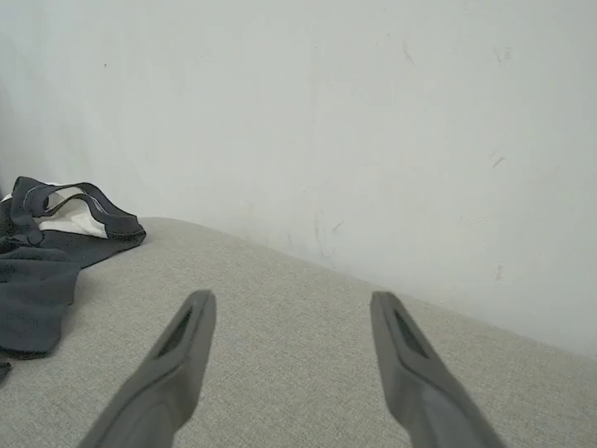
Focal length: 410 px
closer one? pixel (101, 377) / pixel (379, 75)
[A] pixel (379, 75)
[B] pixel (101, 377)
[B] pixel (101, 377)
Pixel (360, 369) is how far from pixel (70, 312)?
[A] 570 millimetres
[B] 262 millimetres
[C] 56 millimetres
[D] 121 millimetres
[B] 262 millimetres
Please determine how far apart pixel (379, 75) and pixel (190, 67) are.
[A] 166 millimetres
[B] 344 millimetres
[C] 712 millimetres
[B] 344 millimetres
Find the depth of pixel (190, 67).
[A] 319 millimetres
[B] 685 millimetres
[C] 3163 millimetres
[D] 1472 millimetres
[B] 685 millimetres
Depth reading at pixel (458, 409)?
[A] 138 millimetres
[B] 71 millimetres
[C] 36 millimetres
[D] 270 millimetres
[B] 71 millimetres
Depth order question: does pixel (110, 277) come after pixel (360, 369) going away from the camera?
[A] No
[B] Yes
[B] Yes
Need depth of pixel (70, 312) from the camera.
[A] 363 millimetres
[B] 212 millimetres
[A] 363 millimetres
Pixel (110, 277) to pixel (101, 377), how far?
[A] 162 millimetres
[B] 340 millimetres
[A] 162 millimetres
